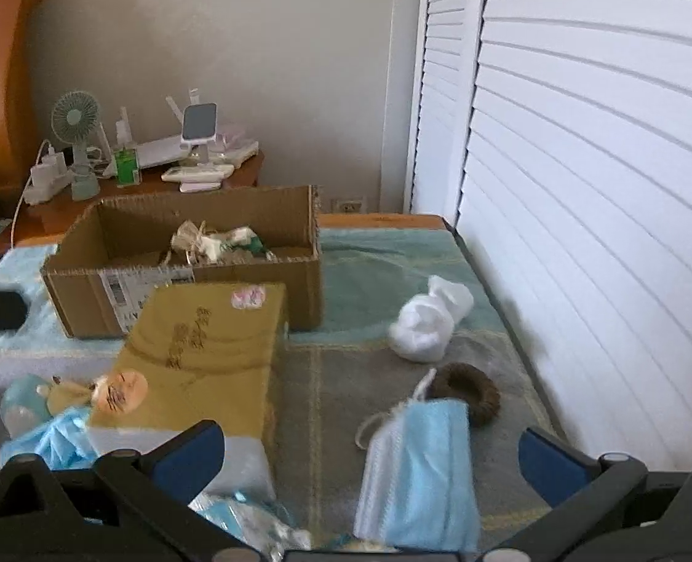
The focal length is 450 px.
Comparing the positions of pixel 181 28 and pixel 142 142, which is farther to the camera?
pixel 142 142

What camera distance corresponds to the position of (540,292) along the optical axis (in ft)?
1.05

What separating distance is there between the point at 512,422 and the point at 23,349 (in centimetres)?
40.0

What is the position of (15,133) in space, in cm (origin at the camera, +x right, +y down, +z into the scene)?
(-69.6, -32.4, 74.4)

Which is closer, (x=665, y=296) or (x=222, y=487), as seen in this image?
(x=665, y=296)

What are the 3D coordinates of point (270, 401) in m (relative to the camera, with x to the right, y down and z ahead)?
(-0.040, 0.062, 0.232)

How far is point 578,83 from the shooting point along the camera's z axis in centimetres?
25.0

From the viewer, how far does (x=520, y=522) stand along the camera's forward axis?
208 mm

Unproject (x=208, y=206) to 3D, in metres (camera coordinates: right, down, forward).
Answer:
(-0.133, -0.073, 0.429)

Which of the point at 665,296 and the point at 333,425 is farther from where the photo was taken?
the point at 333,425

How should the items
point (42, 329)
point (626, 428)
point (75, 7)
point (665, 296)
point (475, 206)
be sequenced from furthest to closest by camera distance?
1. point (75, 7)
2. point (475, 206)
3. point (42, 329)
4. point (626, 428)
5. point (665, 296)

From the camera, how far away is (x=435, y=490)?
0.20 metres

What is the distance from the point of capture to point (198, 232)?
40.6 cm

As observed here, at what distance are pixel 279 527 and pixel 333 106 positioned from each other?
3.048ft

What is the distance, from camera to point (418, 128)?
93.3cm

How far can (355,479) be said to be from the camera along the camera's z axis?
0.24m

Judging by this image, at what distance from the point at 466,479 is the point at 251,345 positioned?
0.13 m

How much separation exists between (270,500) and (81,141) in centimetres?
81.0

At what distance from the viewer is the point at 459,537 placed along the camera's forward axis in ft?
0.61

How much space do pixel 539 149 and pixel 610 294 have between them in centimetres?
14.1

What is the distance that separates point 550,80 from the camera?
0.29 meters

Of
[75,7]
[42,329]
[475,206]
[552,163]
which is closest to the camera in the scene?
[552,163]

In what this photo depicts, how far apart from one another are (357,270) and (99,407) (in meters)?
0.27
